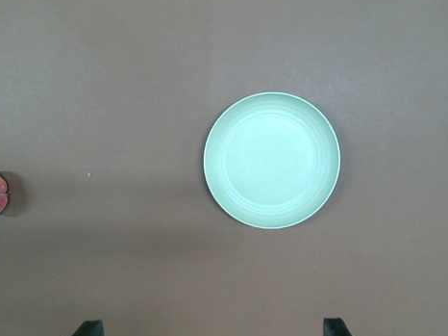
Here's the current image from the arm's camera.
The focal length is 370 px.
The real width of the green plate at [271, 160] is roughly 9 in.
